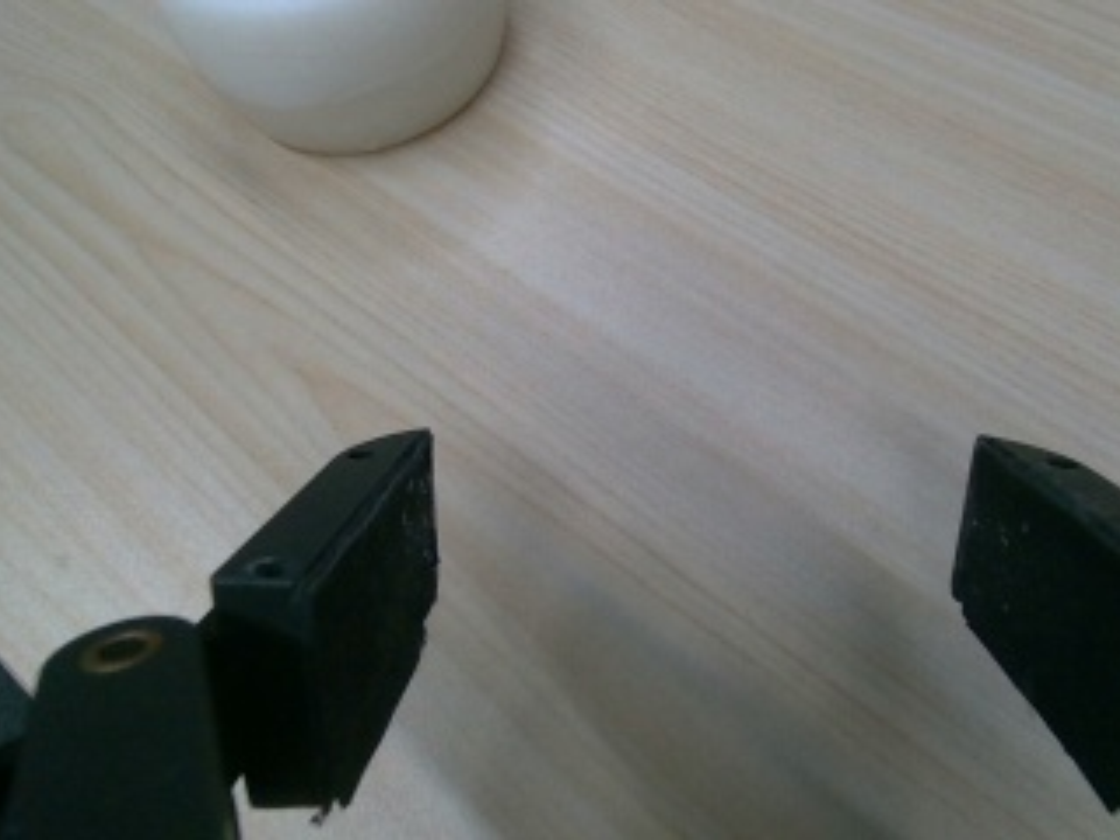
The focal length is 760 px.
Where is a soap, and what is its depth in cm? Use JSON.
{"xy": [341, 61], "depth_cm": 13.4}
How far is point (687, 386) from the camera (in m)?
0.136
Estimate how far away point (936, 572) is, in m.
0.121
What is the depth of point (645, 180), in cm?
15.3
